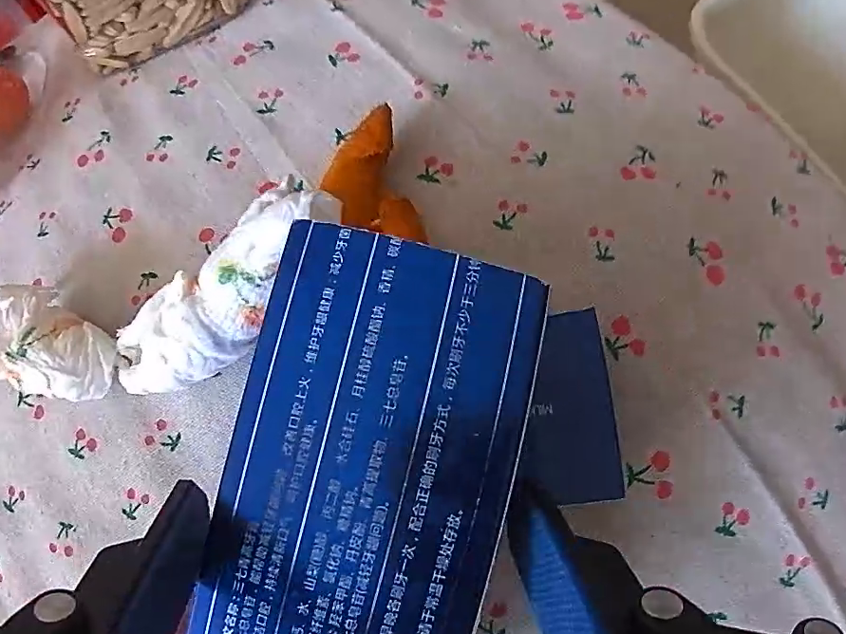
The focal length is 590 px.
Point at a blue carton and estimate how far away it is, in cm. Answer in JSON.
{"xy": [378, 431], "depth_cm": 10.7}
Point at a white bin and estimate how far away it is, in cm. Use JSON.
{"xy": [799, 37], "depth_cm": 33.0}
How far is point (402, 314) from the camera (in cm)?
11.1
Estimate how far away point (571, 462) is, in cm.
14.6
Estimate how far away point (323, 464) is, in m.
0.11
